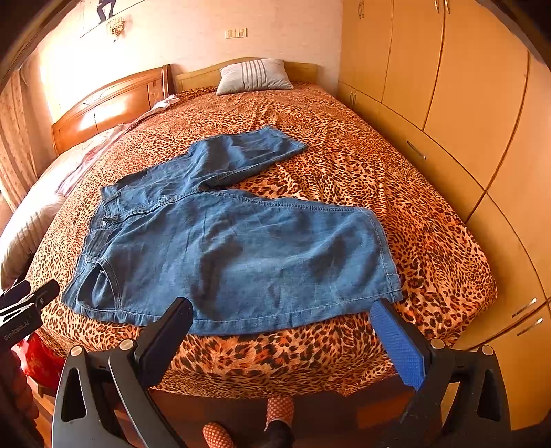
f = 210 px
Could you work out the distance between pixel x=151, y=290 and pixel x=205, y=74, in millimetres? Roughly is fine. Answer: 1727
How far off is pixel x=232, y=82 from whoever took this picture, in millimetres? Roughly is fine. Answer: 1091
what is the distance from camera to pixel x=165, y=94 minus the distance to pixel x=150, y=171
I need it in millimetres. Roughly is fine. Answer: 762
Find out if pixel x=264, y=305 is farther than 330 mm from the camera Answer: Nope
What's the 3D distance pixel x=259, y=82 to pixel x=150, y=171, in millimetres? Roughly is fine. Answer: 1054
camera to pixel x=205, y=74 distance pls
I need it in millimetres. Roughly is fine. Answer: 1246
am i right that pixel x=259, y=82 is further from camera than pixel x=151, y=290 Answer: Yep
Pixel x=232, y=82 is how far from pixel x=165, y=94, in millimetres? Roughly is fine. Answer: 648
